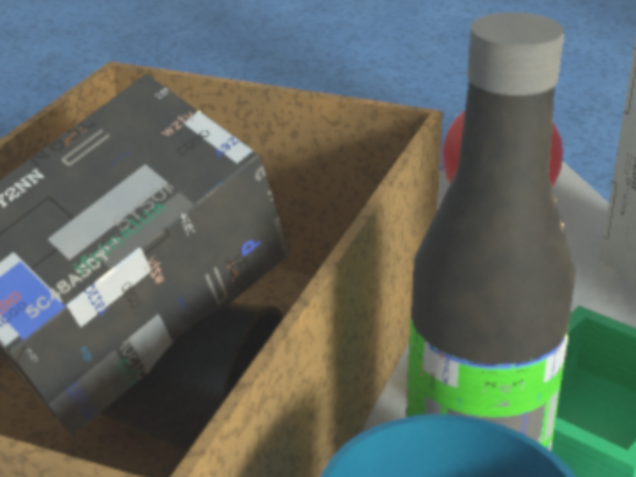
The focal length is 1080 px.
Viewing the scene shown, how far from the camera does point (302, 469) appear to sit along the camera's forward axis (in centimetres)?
45.1

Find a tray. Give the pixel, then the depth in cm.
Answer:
(619,407), 54.3 cm

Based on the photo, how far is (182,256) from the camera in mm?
448

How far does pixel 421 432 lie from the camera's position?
0.376 meters

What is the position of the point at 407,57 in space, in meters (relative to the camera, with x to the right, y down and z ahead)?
(0.078, -0.157, 0.946)

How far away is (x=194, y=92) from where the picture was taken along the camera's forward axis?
612 millimetres

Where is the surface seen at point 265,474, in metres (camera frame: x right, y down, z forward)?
(-0.020, 0.090, 0.408)

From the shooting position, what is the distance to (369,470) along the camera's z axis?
0.373 metres

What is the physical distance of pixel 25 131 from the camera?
0.555 meters

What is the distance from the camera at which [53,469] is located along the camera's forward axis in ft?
1.129

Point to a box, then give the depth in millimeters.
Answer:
(110, 247), 430 millimeters

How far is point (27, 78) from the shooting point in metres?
0.917

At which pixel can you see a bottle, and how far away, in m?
(497, 245), 0.377 m
